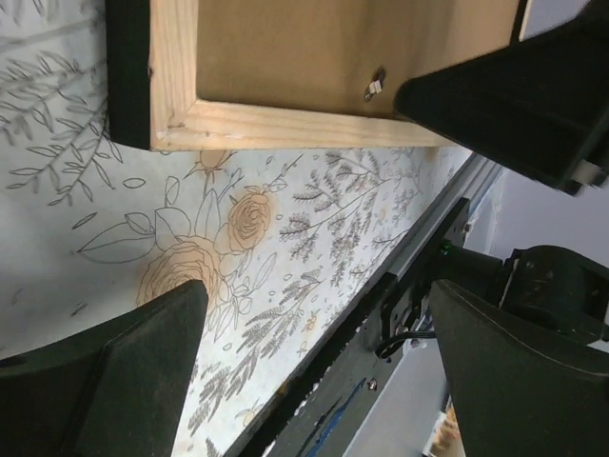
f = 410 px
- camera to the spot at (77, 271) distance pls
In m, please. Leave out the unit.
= 0.125
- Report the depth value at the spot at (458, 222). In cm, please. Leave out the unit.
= 43.8
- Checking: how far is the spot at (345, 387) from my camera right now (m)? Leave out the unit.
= 0.321
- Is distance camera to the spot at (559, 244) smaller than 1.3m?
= yep
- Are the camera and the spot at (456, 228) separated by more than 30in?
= nope
